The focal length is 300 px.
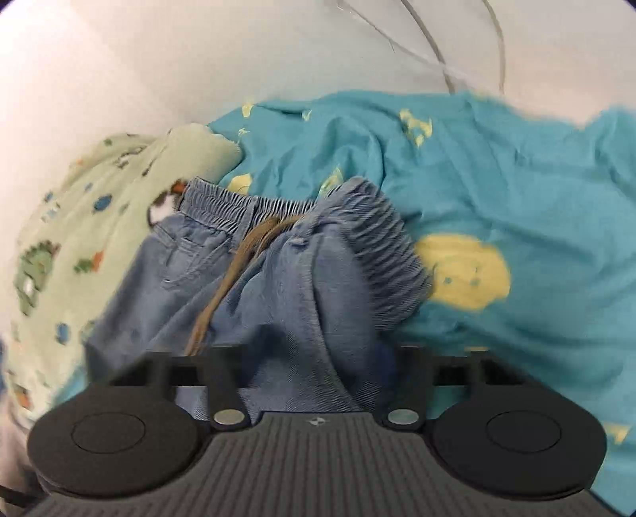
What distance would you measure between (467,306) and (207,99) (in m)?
0.833

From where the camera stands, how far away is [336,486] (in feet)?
0.126

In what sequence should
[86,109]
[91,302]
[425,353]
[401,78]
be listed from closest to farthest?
[425,353], [401,78], [91,302], [86,109]

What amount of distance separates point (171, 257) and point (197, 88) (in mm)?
633

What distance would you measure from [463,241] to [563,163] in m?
0.101

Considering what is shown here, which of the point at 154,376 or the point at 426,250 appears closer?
the point at 154,376

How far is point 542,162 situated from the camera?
0.520 ft

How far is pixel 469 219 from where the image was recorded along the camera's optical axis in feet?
0.560

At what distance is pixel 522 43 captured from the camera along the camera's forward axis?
18.1cm

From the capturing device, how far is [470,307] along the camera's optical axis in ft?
0.480

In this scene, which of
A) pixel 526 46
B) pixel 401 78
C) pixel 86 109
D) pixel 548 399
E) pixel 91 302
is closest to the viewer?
pixel 548 399

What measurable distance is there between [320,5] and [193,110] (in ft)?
2.324

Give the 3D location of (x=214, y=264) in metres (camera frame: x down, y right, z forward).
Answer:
(0.005, -0.092, 0.250)

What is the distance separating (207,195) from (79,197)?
0.505m

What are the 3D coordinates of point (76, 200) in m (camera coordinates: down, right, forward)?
(-0.138, -0.576, 0.515)

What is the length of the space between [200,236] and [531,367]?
0.288 meters

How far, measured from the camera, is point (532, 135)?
17.1 cm

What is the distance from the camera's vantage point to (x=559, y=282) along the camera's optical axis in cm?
12.5

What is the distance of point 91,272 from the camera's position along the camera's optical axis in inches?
16.16

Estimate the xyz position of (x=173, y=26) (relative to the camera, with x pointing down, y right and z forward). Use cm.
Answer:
(-51.0, -32.1, 43.8)

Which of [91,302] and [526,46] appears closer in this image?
[526,46]

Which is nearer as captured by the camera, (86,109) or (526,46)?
(526,46)

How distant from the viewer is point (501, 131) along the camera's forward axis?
188 millimetres
